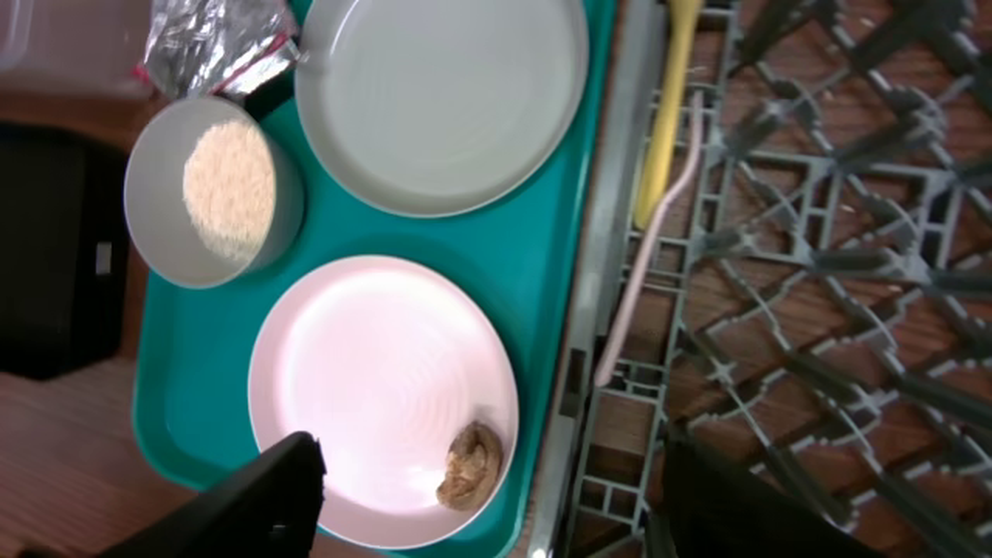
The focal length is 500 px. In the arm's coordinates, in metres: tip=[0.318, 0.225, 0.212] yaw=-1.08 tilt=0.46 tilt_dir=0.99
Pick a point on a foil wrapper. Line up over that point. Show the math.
Foil wrapper: pixel (222, 47)
Going straight down, the gripper lands at: (557, 353)
Offset right in the picture: about -0.215 m
Offset up in the picture: about 0.169 m
Picture right, in the arm's axes = (cos(yaw), sin(yaw)) = (cos(-1.08), sin(-1.08)) = (0.471, -0.882)
Picture up, in the arm's axes = (-sin(yaw), cos(yaw)) = (0.882, 0.471)
Move = offset right * picture right + offset up * picture up = -0.215 * (0.471, -0.882) + 0.169 * (0.882, 0.471) = (0.048, 0.269) m
New position = tip + move = (0.318, 0.225) + (0.048, 0.269) = (0.366, 0.494) m
Length of the move = sqrt(0.048^2 + 0.269^2) = 0.273 m
Lined up before moving (within 0.02 m)? 0.273 >= 0.02, so no
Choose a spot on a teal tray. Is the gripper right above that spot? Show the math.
Teal tray: pixel (501, 248)
Going straight down, the gripper lands at: (557, 353)
Offset right in the picture: about -0.046 m
Offset up in the picture: about 0.046 m
Picture right, in the arm's axes = (cos(yaw), sin(yaw)) = (cos(-1.08), sin(-1.08)) = (0.471, -0.882)
Picture up, in the arm's axes = (-sin(yaw), cos(yaw)) = (0.882, 0.471)
Move = offset right * picture right + offset up * picture up = -0.046 * (0.471, -0.882) + 0.046 * (0.882, 0.471) = (0.019, 0.062) m
New position = tip + move = (0.318, 0.225) + (0.019, 0.062) = (0.337, 0.287) m
Length of the move = sqrt(0.019^2 + 0.062^2) = 0.065 m
Lined up (within 0.02 m)? 0.065 >= 0.02, so no
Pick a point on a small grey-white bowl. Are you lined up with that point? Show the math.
Small grey-white bowl: pixel (171, 247)
Going straight down, the gripper lands at: (557, 353)
Offset right in the picture: about -0.273 m
Offset up in the picture: about 0.046 m
Picture right, in the arm's axes = (cos(yaw), sin(yaw)) = (cos(-1.08), sin(-1.08)) = (0.471, -0.882)
Picture up, in the arm's axes = (-sin(yaw), cos(yaw)) = (0.882, 0.471)
Move = offset right * picture right + offset up * picture up = -0.273 * (0.471, -0.882) + 0.046 * (0.882, 0.471) = (-0.088, 0.262) m
New position = tip + move = (0.318, 0.225) + (-0.088, 0.262) = (0.230, 0.487) m
Length of the move = sqrt((-0.088)^2 + 0.262^2) = 0.276 m
Lined up (within 0.02 m)? 0.276 >= 0.02, so no
